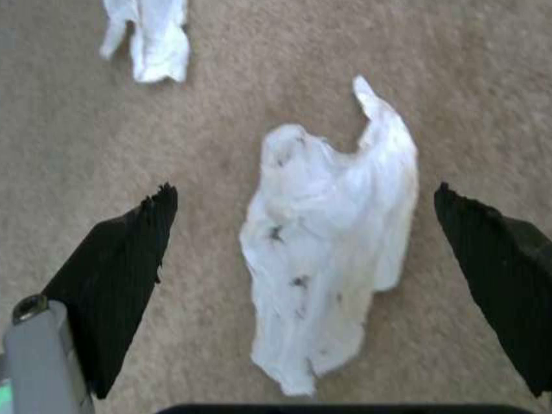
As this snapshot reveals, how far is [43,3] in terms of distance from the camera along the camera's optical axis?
10.68 inches

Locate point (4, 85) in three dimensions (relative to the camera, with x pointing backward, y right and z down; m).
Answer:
(-0.276, -0.237, -0.080)

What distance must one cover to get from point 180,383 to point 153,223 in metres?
0.13

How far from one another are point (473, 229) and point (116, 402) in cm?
22.5

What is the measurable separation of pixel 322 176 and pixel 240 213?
56 millimetres

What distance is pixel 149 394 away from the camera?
0.678 feet

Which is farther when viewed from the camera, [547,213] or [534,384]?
[547,213]

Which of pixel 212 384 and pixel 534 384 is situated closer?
pixel 534 384

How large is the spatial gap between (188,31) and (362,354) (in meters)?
0.20

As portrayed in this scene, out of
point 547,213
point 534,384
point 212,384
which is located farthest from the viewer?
point 212,384

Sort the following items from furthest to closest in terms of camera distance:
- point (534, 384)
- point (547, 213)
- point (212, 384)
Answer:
point (212, 384)
point (547, 213)
point (534, 384)

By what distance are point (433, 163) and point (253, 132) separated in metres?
0.11

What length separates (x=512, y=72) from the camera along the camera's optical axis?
0.16m

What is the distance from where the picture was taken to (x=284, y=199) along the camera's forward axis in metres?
0.18

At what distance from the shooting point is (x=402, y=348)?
16.6 cm

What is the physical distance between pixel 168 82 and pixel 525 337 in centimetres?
22.2

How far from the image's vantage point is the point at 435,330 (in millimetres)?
162

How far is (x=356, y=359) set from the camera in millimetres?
172

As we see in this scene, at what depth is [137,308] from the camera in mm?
93

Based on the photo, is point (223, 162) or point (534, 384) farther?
point (223, 162)

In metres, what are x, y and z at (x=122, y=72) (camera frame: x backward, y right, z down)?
(-0.239, -0.117, -0.077)

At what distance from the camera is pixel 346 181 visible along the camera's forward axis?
0.17 m

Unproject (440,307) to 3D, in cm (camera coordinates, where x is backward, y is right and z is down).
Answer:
(-16.2, 8.6, 3.9)
